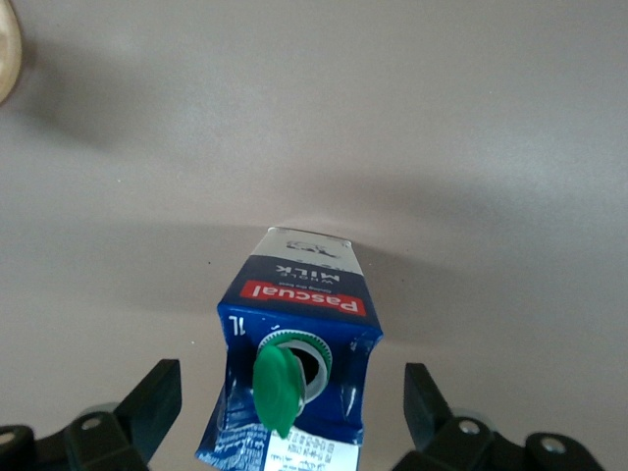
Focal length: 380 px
Measured from the camera, pixel (586, 370) is 36.7 cm away.
Relative to the camera, pixel (236, 75) sits at a depth of 31.0 cm.
The distance from pixel (549, 268) to pixel (236, 75) is 32.4 cm.
The vector from pixel (330, 239) to pixel (85, 330) has a length of 24.5 cm.
From the viewpoint of this photo, pixel (85, 330) is 35.3 cm away.
